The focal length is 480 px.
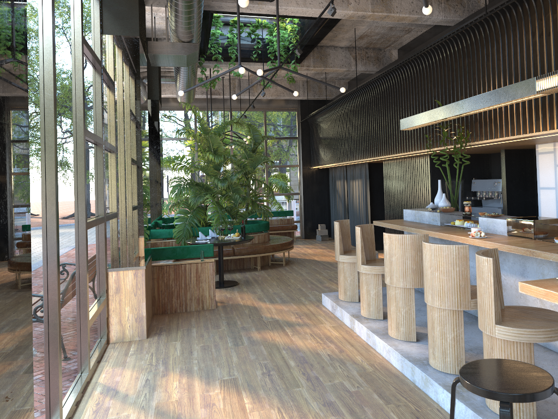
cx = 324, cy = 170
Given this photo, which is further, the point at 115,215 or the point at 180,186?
the point at 180,186

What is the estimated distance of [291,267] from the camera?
9.37 metres

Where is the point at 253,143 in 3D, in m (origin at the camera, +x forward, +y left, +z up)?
(10.20, 1.51, 0.58)

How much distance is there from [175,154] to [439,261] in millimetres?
10846

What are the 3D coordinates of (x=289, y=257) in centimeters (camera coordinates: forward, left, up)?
(1019, 75, -183)

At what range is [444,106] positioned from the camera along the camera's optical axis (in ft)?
18.5

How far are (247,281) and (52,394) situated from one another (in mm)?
4963

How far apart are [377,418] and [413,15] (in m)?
5.49

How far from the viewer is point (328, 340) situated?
4.94 metres

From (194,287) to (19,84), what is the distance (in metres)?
5.29

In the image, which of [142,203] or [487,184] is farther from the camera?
[487,184]

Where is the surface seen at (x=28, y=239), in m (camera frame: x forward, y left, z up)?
(1.43, 0.88, -0.20)

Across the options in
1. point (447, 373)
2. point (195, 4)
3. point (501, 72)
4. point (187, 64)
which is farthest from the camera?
point (187, 64)

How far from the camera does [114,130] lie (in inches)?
204

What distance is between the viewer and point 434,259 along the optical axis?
3.69 metres

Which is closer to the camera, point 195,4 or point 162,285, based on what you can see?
point 195,4

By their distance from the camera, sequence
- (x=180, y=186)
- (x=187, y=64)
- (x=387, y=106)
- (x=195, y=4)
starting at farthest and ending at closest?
(x=180, y=186)
(x=387, y=106)
(x=187, y=64)
(x=195, y=4)

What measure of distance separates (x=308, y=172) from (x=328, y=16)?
7498 millimetres

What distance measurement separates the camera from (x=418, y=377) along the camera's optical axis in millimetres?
3755

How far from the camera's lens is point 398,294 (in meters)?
4.44

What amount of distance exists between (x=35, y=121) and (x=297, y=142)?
11.2 meters

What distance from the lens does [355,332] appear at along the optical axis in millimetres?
5151

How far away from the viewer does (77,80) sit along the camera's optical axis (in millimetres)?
4149
